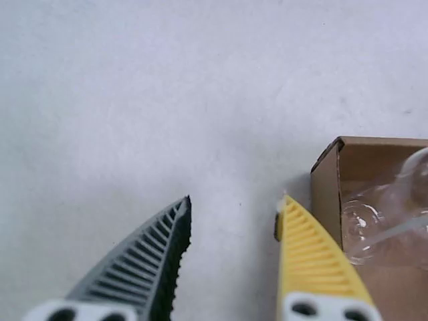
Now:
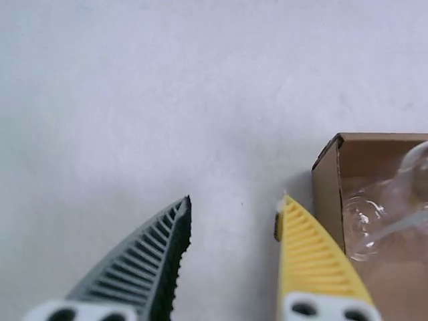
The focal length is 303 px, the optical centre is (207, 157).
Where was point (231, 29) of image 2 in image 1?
[233, 29]
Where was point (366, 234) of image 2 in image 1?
[362, 238]
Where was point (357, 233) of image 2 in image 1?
[353, 236]
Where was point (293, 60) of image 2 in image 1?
[295, 61]
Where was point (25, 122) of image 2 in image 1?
[25, 118]
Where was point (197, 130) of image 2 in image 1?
[197, 130]
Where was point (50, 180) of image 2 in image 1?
[49, 177]
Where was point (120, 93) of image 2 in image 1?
[120, 91]
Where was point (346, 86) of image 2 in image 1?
[346, 89]
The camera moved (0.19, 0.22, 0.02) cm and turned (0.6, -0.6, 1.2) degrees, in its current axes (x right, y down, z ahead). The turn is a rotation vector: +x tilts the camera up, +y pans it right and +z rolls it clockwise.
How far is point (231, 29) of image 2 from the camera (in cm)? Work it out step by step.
In image 1: (233, 29)
Lens distortion: small
Without the rotation = (233, 29) rotated by (-0.6, 0.6, -1.2) degrees = (233, 32)
Parallax in y = 32 - 29 = 3 px, too small to triangulate
Depth: about 24.1 cm
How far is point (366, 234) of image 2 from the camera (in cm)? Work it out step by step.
In image 1: (362, 238)
Lens distortion: small
Without the rotation = (362, 238) rotated by (-0.6, 0.6, -1.2) degrees = (368, 239)
Parallax in y = 239 - 234 = 5 px, too small to triangulate
Depth: about 18.0 cm
